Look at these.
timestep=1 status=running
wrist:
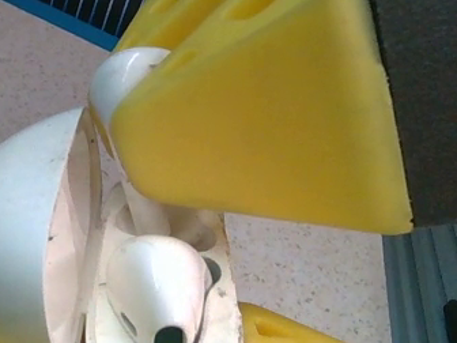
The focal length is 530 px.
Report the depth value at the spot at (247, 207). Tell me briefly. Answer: The spot at (247, 207) sits about 7.5 centimetres away.
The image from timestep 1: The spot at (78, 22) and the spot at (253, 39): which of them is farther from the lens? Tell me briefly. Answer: The spot at (78, 22) is farther.
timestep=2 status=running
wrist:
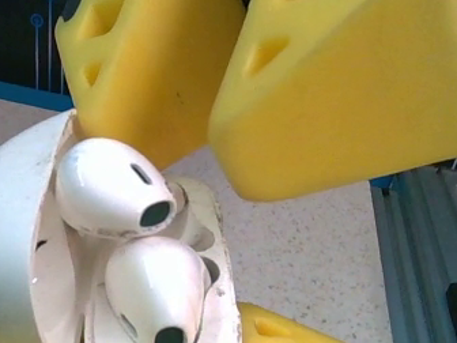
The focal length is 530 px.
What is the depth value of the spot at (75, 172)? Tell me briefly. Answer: The camera is 6.4 centimetres from the spot at (75, 172).
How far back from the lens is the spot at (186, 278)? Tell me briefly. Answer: Maybe 6.5 centimetres.
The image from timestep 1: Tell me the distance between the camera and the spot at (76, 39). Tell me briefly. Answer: The spot at (76, 39) sits about 57.3 centimetres away.
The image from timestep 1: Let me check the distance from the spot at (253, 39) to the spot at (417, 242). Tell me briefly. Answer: Just about 51.4 centimetres.
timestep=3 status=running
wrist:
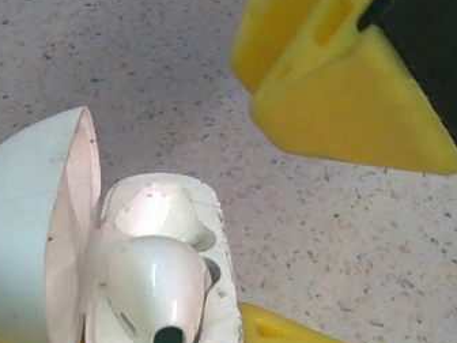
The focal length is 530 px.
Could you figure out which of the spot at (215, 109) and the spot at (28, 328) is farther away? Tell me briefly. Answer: The spot at (215, 109).
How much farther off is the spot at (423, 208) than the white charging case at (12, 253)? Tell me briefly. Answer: 22.6 centimetres, approximately.
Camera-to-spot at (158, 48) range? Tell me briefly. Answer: Roughly 30.2 centimetres.
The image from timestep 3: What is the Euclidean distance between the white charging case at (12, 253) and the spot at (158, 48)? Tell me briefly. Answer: My estimate is 26.0 centimetres.
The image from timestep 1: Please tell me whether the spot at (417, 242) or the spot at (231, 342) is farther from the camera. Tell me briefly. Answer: Farther: the spot at (417, 242)
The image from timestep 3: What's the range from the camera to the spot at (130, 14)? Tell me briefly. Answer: Maybe 31.2 centimetres.
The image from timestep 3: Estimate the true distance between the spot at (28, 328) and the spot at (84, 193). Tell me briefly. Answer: They're about 2.4 centimetres apart.
